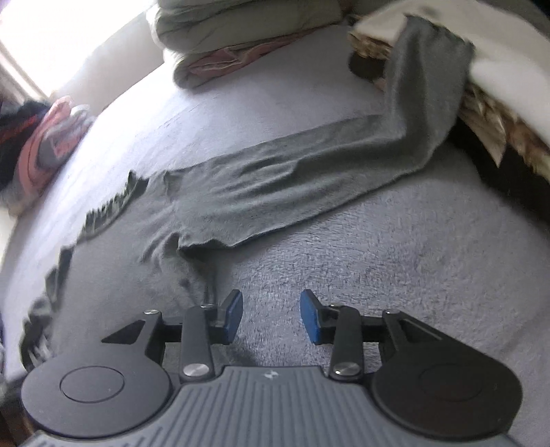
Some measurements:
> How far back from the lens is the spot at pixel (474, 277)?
Its depth is about 0.127 metres.
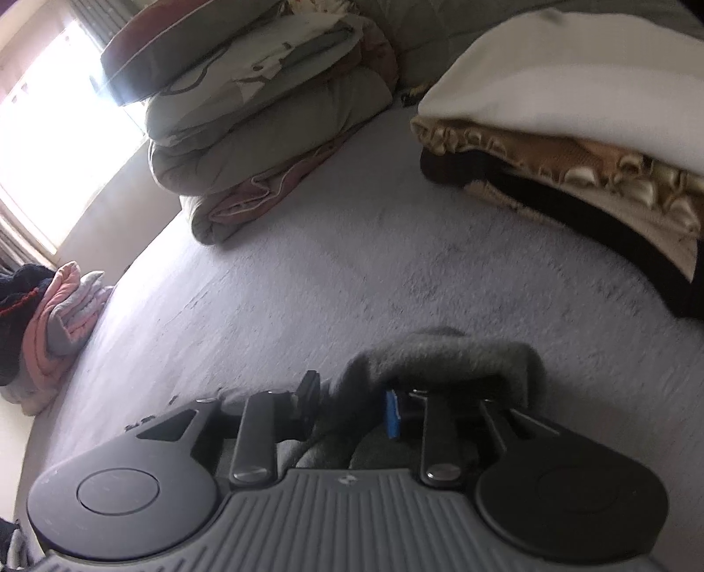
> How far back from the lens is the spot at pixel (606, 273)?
Its depth is about 0.141 metres.
